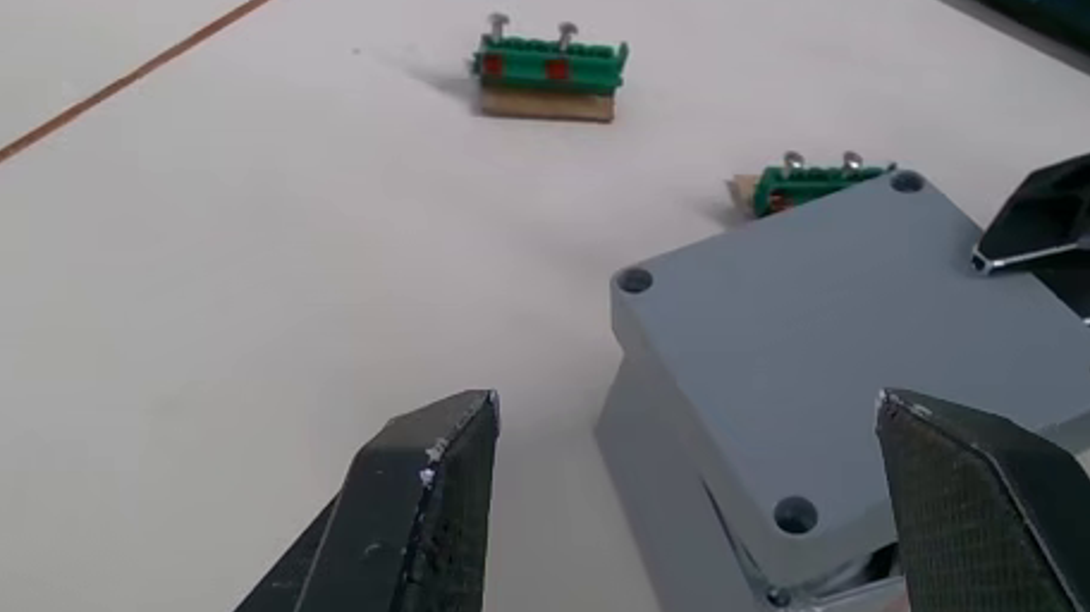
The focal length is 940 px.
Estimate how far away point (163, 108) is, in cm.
26.3
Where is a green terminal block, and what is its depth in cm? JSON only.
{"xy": [562, 77], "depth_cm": 28.4}
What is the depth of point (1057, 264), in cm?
19.0
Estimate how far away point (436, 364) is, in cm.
23.6
